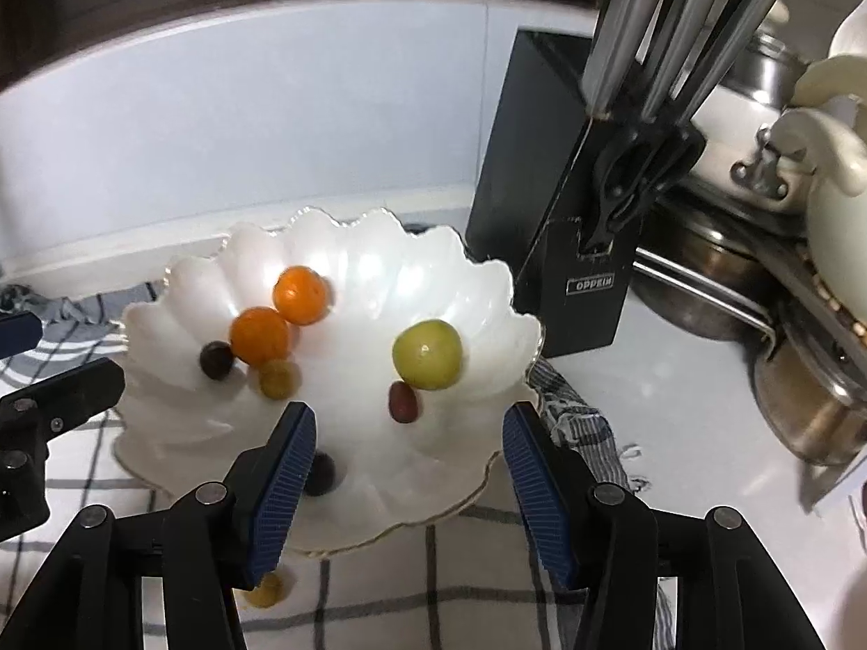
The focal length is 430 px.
In the real world, how wide is the green fruit at x=428, y=354? Round it. Answer in a sentence.
It measures about 2 inches.
need distance the bowl at x=188, y=426 to the small black round fruit at x=323, y=470
Round it. Answer in a sentence.
I get 4 inches.
The small black round fruit at x=323, y=470 vs the green fruit at x=428, y=354, which is nearer the lens? Answer in a sentence.
The small black round fruit is closest.
Measure the green fruit at x=428, y=354 to the knife block at x=532, y=200, straight line. Round it. Tell me briefly.
5 inches
Along the viewing direction, how far away is the knife block? Round it. Answer in a sentence.
Its depth is about 10 inches.
